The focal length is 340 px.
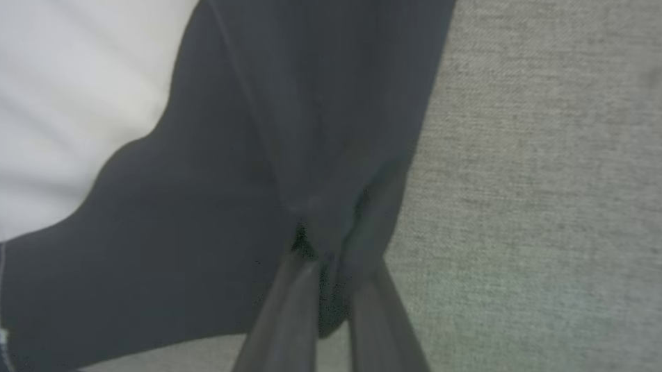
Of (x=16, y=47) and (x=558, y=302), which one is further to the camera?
(x=16, y=47)

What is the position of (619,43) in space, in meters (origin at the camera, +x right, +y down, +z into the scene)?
(0.084, -0.041, 0.097)

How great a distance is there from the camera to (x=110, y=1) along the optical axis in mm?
122

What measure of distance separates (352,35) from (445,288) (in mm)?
85

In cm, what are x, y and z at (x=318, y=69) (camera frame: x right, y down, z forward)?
(-0.4, -3.8, 10.9)

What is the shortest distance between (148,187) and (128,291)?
0.044 m

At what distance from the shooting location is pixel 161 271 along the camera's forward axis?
13.1 centimetres

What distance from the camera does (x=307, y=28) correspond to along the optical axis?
0.109 m

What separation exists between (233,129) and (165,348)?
0.093 m

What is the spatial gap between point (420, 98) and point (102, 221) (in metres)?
0.126

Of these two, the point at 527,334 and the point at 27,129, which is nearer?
the point at 527,334

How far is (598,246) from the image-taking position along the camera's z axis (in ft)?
0.338

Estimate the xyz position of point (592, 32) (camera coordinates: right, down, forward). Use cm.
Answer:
(7.6, -4.5, 9.8)

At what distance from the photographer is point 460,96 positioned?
104 mm

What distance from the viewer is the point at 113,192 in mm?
127

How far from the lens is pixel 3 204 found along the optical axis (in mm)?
138

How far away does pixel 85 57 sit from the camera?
0.413ft

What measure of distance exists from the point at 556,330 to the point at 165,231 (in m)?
0.135

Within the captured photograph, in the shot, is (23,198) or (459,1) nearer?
(459,1)

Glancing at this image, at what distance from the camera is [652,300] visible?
103 millimetres

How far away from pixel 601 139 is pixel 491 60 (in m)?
0.039
